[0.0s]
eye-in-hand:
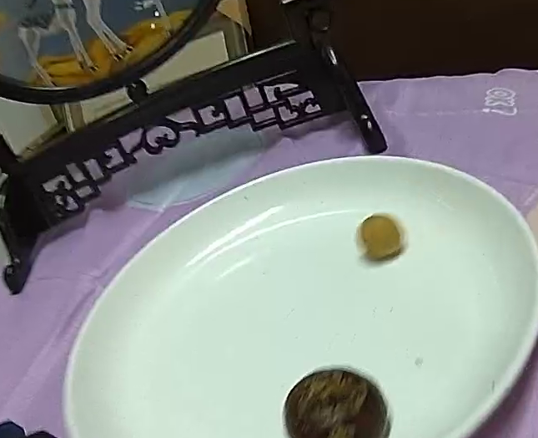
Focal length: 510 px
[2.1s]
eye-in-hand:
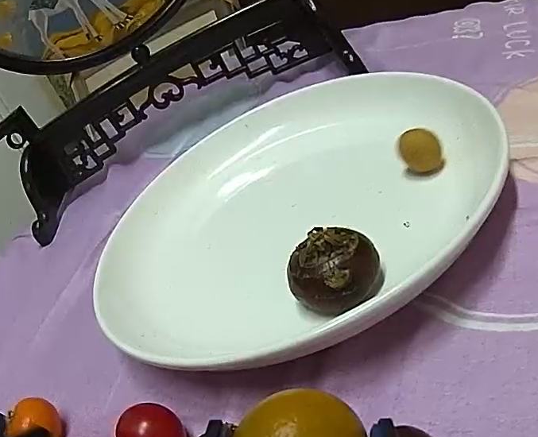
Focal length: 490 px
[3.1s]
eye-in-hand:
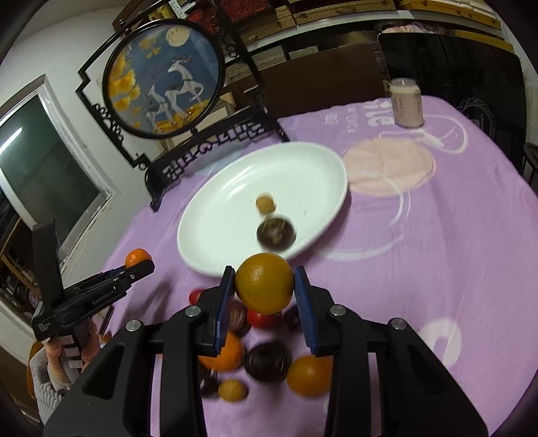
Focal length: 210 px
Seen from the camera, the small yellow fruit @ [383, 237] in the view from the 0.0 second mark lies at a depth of 0.288 m.
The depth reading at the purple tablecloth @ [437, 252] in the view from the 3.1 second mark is 0.148 m.
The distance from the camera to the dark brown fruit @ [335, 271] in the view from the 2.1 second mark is 0.206 m.
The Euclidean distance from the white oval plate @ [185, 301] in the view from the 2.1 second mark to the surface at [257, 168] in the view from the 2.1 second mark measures 0.127 m.
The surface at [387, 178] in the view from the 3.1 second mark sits 0.240 m from the camera.
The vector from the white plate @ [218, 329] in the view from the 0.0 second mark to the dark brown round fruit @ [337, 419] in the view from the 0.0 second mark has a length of 0.125 m.
